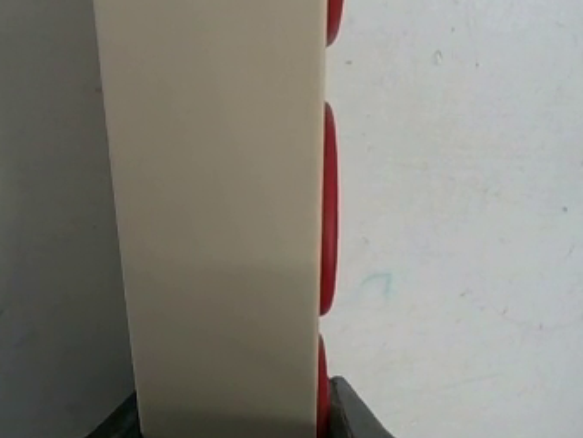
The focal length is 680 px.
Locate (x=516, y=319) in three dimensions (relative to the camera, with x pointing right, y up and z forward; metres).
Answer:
(0.081, -0.036, 0.242)

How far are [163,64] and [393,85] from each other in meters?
0.097

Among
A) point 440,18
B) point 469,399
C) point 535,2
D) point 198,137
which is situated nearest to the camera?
point 198,137

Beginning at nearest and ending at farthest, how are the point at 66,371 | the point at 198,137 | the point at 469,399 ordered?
the point at 198,137 < the point at 66,371 < the point at 469,399

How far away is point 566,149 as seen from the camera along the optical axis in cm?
22.9

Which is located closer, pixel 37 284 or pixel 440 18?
pixel 37 284

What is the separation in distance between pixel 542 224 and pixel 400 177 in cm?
8.1

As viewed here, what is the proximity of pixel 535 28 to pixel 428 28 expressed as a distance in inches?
1.82

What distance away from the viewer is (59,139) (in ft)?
0.393

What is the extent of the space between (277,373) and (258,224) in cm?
2.3

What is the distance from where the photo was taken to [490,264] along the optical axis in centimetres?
22.0

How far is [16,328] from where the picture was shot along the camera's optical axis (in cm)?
12.4

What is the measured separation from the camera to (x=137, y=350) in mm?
95

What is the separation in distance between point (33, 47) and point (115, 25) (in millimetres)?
40

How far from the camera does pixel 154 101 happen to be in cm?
8.4

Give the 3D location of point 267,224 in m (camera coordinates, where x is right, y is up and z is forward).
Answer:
(-0.003, -0.001, 0.090)

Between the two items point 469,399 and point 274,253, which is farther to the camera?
point 469,399

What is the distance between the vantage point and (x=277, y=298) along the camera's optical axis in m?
0.093

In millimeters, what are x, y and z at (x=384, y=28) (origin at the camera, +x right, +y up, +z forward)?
(22, 44, 162)

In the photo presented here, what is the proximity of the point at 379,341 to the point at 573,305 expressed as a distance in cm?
11.6

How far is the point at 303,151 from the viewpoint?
87 millimetres

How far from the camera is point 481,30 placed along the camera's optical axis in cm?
18.4

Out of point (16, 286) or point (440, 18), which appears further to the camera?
point (440, 18)
